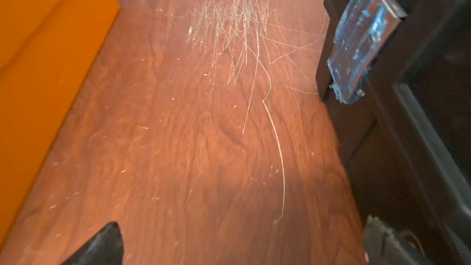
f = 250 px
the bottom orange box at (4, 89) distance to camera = 7 inches
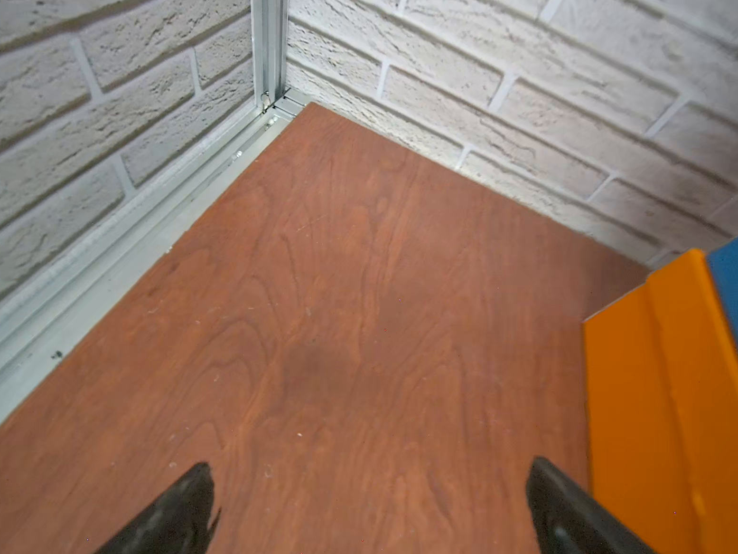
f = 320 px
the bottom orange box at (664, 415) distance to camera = 9 inches
